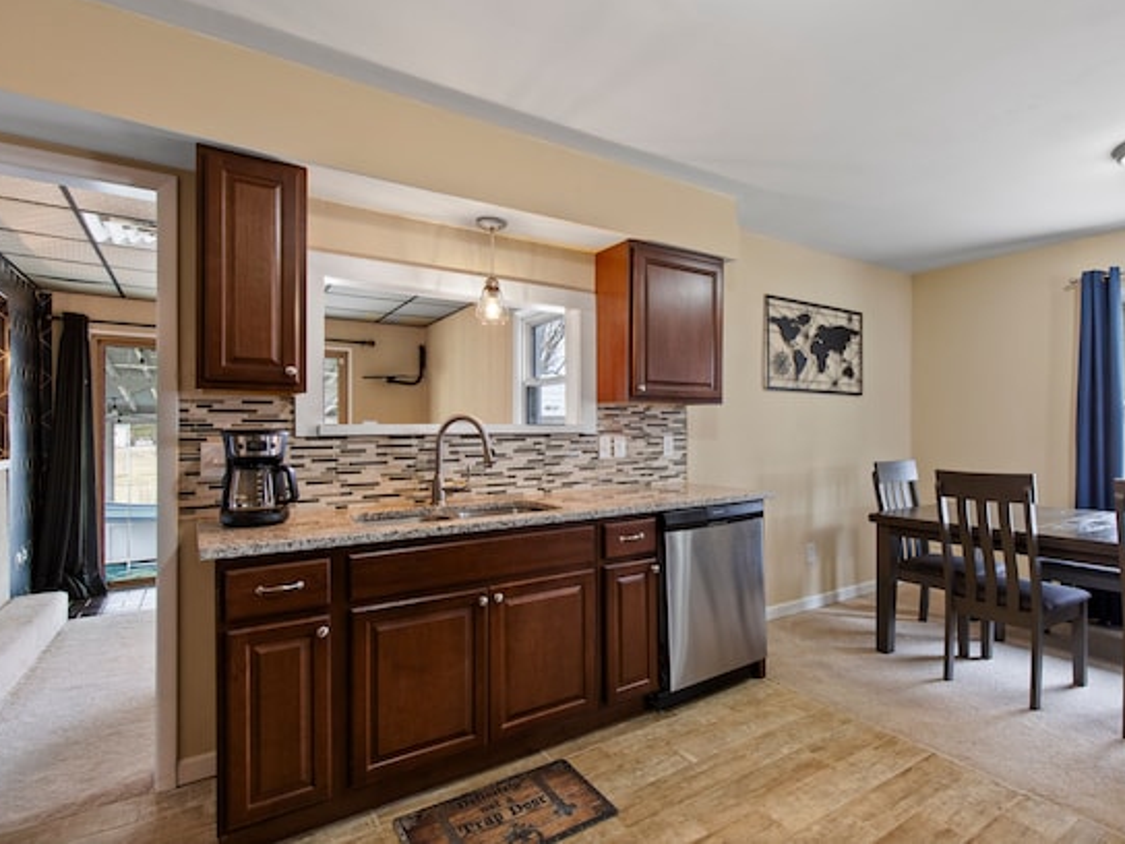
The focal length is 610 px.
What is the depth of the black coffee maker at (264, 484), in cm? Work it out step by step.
Endpoints: (259, 429), (259, 526)
Real span ≈ 32.8 cm
Span in the image = 526 - 429 = 97 px
Depth = focal length · real span / span in the image = 610 · 32.8 / 97 = 206.3 cm
